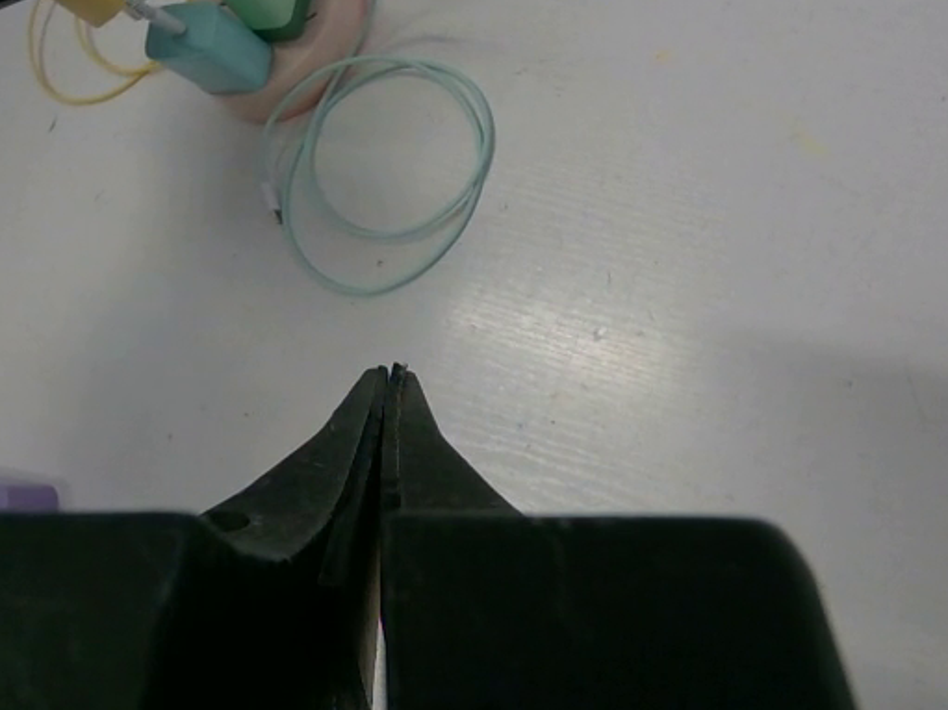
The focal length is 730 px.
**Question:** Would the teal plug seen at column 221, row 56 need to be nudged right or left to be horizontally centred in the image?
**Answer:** Right.

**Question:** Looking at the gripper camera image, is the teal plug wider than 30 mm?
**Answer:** Yes.

